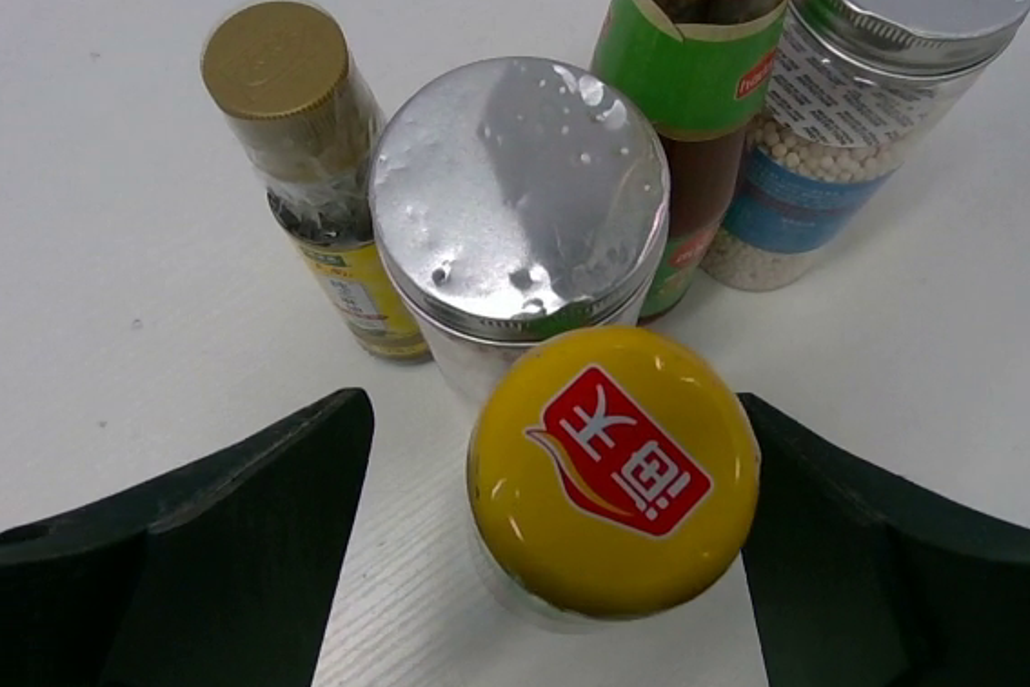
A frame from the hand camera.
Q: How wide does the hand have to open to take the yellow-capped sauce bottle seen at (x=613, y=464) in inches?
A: 1.3 in
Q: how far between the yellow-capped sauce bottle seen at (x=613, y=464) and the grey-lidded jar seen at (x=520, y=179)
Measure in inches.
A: 2.8 in
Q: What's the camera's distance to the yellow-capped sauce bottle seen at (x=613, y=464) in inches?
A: 3.0 in
